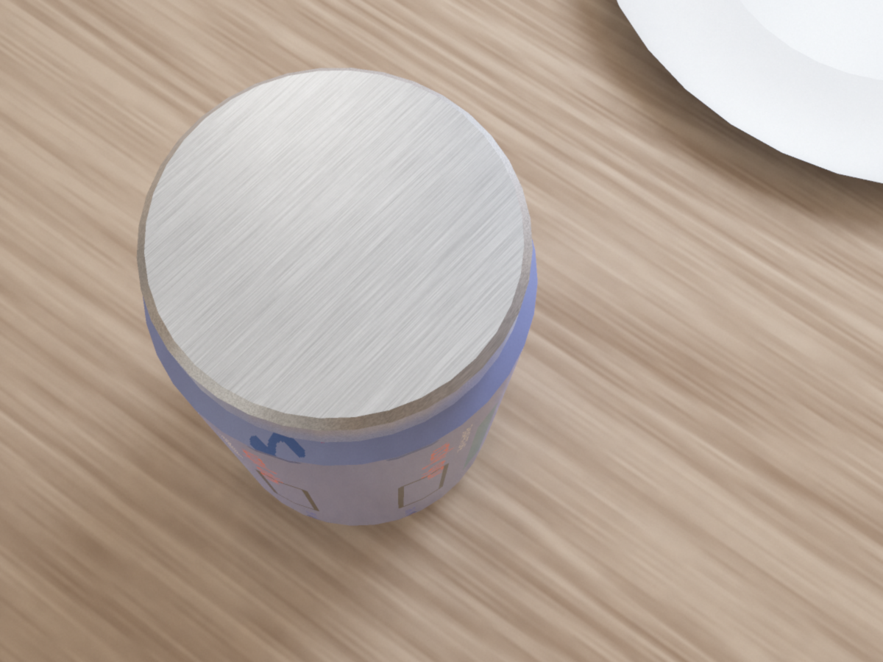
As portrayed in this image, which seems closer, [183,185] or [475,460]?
[183,185]

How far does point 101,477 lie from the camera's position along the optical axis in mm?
305

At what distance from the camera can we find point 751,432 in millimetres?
319

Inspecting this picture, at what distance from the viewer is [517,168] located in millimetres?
346

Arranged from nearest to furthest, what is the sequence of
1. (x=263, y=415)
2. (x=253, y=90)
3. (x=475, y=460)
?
(x=263, y=415) → (x=253, y=90) → (x=475, y=460)

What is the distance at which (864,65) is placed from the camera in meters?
0.361

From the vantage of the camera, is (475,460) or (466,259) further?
(475,460)

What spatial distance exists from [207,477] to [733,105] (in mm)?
223

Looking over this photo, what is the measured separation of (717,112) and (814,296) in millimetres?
73

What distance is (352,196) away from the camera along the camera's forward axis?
19.5 cm

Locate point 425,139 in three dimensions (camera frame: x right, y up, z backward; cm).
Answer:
(-0.3, 4.0, -20.0)

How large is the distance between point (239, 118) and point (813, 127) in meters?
0.228

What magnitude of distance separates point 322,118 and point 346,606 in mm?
162

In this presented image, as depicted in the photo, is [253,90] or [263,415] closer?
[263,415]

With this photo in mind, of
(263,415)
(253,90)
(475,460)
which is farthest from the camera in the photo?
(475,460)

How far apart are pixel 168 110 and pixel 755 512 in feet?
0.811

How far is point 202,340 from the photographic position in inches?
7.25

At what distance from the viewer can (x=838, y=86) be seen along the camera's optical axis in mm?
354

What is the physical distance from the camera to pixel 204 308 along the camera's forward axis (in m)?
0.186

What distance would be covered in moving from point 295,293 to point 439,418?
40 mm

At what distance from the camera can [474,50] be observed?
0.361m

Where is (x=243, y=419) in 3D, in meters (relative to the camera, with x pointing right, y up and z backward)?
(-0.040, -0.018, -0.192)

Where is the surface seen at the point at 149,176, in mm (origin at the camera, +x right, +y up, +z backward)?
(-104, 55, -339)
